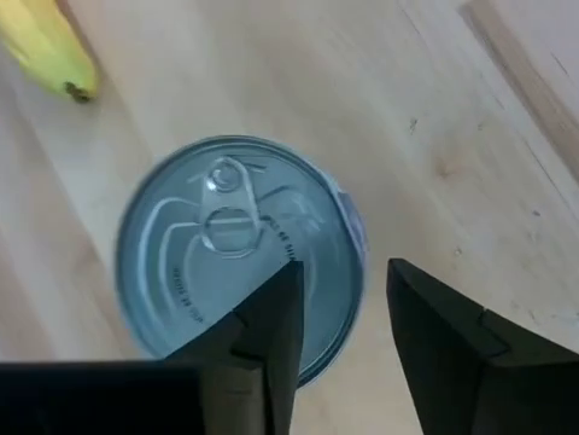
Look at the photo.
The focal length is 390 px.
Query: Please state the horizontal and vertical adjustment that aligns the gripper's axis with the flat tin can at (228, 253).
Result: left by 0.036 meters, up by 0.005 meters
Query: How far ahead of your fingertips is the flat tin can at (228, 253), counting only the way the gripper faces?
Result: 0.009 meters
